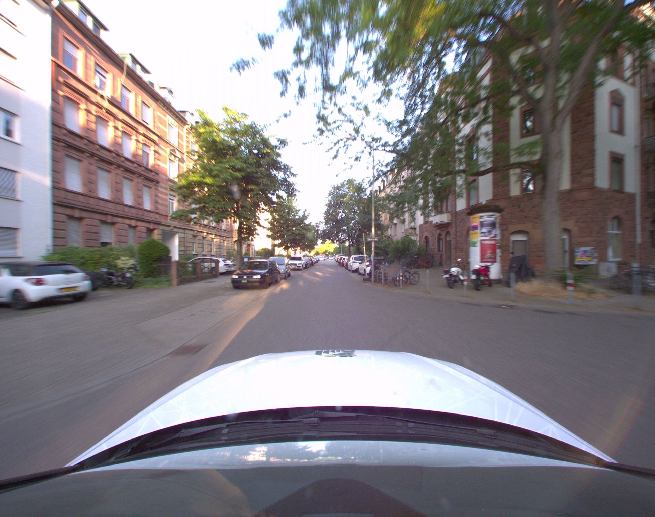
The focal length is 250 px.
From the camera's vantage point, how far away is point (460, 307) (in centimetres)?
745

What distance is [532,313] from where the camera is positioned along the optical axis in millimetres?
6637

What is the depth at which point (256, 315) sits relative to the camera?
683 centimetres

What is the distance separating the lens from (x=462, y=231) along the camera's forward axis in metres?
21.7

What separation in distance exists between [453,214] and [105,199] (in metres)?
27.6

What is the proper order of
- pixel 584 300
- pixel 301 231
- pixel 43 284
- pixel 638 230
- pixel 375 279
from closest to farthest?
pixel 43 284
pixel 584 300
pixel 375 279
pixel 638 230
pixel 301 231

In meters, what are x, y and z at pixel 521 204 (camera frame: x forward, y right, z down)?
(16.49, 12.78, -3.49)

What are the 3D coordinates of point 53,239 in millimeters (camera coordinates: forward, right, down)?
(13518, -15348, -937)

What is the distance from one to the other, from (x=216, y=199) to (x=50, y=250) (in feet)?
32.3

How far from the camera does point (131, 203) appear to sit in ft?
62.7

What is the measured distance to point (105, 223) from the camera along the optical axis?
16.8 metres

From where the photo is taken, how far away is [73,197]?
14606 millimetres

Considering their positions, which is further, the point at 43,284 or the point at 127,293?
the point at 127,293

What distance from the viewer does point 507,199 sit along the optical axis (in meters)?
16.9

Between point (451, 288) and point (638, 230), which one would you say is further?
point (638, 230)

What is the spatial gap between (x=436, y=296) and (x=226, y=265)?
16634 millimetres

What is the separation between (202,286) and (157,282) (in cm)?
253

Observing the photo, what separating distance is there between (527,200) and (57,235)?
93.9ft

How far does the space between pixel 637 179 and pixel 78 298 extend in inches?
1228

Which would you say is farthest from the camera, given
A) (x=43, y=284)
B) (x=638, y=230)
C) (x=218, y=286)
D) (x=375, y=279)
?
(x=638, y=230)

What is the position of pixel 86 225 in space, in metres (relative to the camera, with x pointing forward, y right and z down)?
(15.32, -15.36, -1.93)

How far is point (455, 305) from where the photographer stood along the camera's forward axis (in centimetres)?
775

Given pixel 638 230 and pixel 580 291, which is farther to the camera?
pixel 638 230
